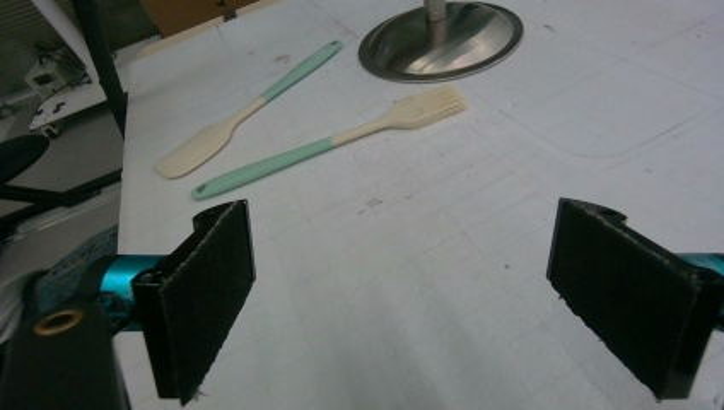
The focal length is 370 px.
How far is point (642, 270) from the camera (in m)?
0.067
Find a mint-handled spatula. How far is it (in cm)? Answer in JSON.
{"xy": [197, 149], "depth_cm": 30.5}
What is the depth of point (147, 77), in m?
0.430
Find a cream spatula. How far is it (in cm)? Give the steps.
Location: (426, 106)
Endpoints: (207, 181), (459, 97)
Size in the image = √((459 − 207)² + (181 − 97)²) = 266 px
True size ≈ 19.1 cm
Distance = focal length × true size ÷ size in the image = 370 × 19.1 ÷ 266 = 26.6 cm
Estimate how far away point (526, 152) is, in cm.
22.5
